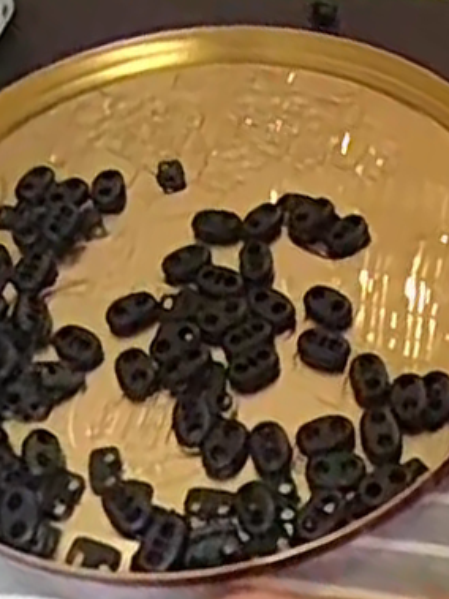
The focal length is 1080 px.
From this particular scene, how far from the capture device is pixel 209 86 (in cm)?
55.5

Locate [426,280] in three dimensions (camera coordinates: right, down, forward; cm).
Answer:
(8.6, -0.8, 45.8)

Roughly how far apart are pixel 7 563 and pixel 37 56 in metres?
0.336

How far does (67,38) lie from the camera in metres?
0.635

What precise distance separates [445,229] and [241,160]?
4.29 inches

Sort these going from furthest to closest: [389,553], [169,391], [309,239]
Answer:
1. [309,239]
2. [169,391]
3. [389,553]

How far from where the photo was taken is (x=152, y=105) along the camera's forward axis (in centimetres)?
54.9

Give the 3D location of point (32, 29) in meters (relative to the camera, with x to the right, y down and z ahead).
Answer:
(-0.116, -0.162, 0.644)

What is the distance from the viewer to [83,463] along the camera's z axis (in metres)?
0.425

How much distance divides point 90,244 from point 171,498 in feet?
0.447

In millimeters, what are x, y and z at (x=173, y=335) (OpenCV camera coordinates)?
(-21, 14, 446)

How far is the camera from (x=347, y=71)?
1.794 ft

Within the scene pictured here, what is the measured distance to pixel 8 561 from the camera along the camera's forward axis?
407mm

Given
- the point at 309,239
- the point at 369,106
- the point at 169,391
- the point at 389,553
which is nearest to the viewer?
the point at 389,553

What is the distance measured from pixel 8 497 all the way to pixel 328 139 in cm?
22.8

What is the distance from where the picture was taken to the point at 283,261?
46.9 centimetres

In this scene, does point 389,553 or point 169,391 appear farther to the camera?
point 169,391

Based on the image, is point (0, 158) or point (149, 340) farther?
point (0, 158)

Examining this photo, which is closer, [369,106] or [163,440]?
[163,440]

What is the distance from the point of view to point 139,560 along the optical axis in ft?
1.287

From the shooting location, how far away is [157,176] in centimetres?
51.8

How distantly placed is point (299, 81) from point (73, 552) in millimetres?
266

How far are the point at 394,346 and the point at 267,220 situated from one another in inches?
3.48
